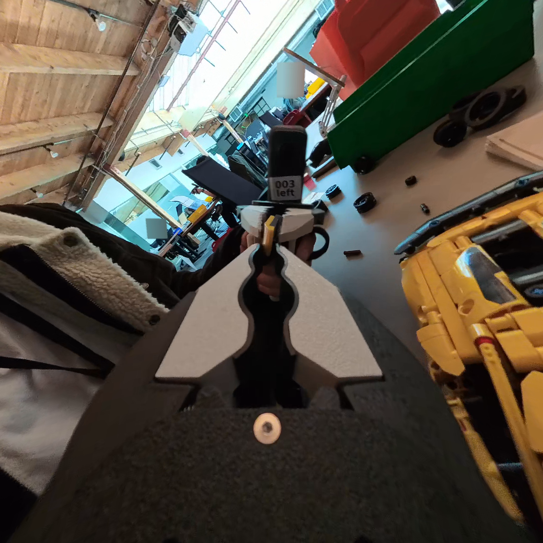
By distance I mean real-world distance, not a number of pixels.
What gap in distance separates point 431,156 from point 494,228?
0.250 meters

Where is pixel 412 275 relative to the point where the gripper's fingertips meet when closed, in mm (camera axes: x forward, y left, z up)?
(9, -101, -18)

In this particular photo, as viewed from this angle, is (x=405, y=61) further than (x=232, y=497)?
Yes

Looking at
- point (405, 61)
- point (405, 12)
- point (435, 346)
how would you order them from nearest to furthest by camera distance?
point (435, 346) < point (405, 61) < point (405, 12)

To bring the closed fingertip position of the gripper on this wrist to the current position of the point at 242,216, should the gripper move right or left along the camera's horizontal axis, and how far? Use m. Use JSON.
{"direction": "left", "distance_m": 0.023}

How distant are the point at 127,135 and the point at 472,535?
6150 mm

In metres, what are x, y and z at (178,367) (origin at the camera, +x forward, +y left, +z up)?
(0.066, 0.027, -0.028)

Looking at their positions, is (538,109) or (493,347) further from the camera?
(538,109)

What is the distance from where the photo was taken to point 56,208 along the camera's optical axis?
12.53 inches

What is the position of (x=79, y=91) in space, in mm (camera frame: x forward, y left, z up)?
(3722, 3139, 2941)

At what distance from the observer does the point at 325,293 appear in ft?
0.307

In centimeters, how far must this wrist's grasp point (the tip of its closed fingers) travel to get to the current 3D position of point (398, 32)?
100.7

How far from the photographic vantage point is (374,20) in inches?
27.72

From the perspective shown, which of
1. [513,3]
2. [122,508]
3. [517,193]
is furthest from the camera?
[513,3]

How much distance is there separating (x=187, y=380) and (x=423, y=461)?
57 mm

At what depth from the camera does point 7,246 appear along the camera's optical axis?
0.717 ft

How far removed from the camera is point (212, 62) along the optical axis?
4976 millimetres

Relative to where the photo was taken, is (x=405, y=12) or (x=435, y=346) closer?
(x=435, y=346)

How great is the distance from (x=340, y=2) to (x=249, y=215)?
3.135 feet

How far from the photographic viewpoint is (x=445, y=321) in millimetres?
126

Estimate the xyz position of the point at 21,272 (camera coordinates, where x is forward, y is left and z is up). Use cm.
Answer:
(22.8, 25.1, -0.1)

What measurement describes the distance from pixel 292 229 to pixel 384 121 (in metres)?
0.373

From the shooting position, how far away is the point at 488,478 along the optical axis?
86 millimetres

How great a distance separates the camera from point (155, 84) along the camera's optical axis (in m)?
4.071

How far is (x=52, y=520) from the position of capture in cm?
4.1

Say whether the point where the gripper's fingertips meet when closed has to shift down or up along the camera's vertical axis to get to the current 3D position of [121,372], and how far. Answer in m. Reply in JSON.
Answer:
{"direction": "down", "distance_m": 0.044}

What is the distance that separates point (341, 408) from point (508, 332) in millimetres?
83
